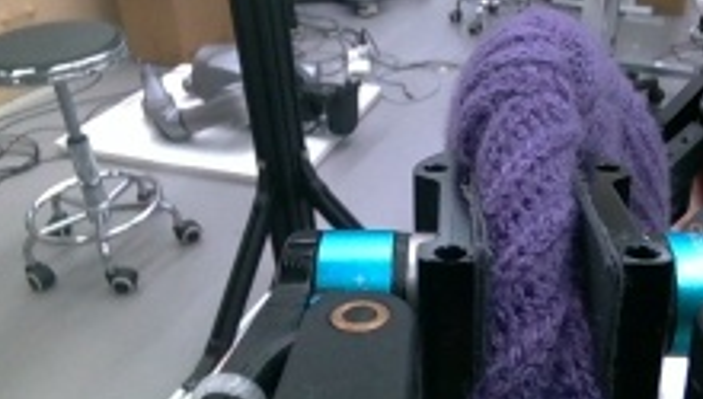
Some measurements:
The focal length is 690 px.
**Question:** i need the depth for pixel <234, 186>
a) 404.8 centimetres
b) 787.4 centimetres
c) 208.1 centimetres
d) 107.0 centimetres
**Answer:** c

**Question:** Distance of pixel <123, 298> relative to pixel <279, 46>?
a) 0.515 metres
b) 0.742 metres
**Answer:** b

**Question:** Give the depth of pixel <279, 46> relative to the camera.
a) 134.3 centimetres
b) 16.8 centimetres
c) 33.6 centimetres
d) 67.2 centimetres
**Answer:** a

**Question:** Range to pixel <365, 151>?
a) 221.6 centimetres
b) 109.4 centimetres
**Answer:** a

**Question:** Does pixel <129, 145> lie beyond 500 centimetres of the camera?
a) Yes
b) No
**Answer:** b

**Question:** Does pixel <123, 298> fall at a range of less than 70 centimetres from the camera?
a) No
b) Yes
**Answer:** a

